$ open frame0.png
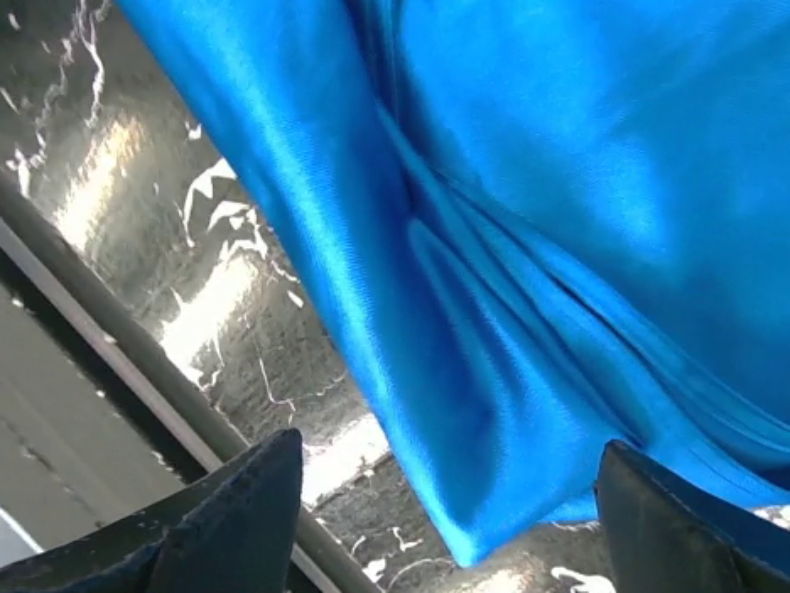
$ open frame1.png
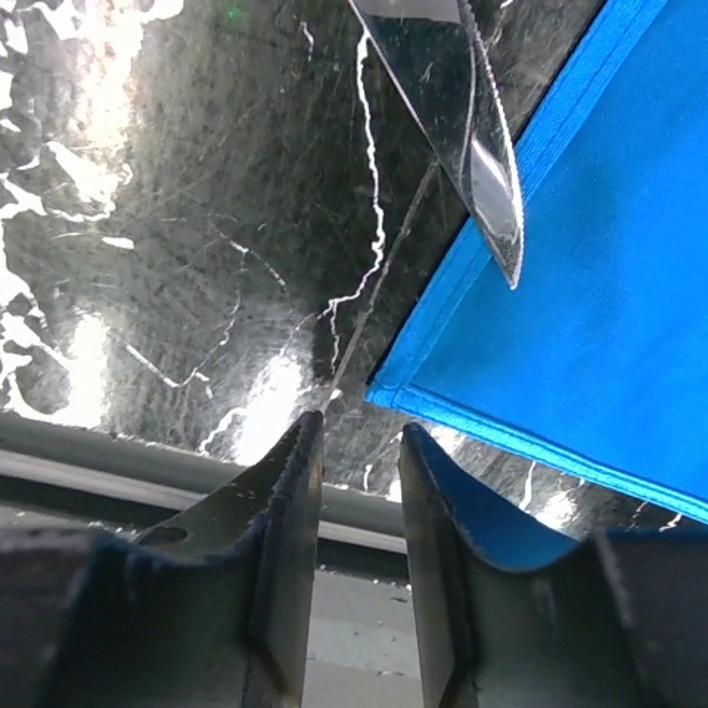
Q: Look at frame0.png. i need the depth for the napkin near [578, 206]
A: Approx. 6.5 inches.
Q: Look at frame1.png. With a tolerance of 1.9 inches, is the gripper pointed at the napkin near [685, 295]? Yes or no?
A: No.
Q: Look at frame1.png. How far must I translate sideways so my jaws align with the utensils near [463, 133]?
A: 0.8 inches right.
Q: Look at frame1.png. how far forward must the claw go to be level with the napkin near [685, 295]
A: Approx. 0.7 inches.
